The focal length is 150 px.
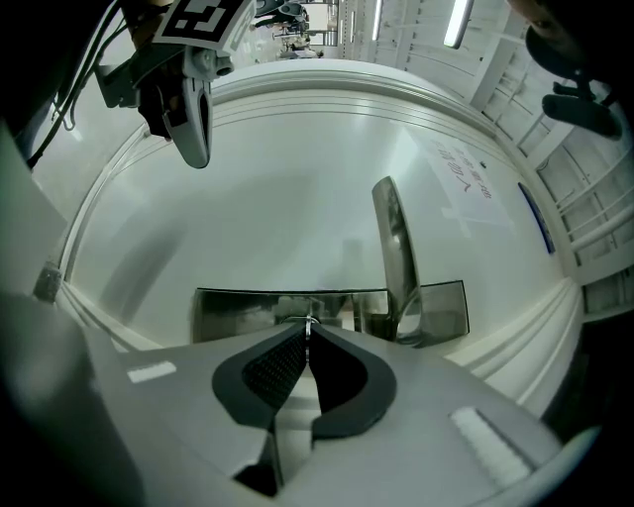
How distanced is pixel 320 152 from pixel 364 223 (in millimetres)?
157

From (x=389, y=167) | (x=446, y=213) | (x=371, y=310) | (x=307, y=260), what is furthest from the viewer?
(x=389, y=167)

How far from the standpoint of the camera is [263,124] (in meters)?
0.288

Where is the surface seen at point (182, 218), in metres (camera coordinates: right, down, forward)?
(-0.213, -0.052, 0.191)

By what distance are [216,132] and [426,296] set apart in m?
0.557

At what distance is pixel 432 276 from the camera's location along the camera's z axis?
15.6cm

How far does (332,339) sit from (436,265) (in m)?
0.167

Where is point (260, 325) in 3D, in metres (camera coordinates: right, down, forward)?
(-0.056, 0.076, 0.138)

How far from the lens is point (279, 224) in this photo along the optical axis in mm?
183

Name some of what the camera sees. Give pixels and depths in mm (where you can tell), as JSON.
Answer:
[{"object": "lock plate", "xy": [247, 309], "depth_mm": 144}, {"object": "thin metal key", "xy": [308, 329]}]

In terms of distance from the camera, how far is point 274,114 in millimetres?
310

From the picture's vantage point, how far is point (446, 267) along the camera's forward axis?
0.524ft

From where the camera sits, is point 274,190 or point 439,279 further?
point 274,190

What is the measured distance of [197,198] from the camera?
0.205m

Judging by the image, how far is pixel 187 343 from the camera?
126 mm

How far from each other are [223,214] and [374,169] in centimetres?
24.5

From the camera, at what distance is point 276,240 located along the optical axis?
0.574 feet

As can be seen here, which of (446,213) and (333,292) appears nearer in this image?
(333,292)
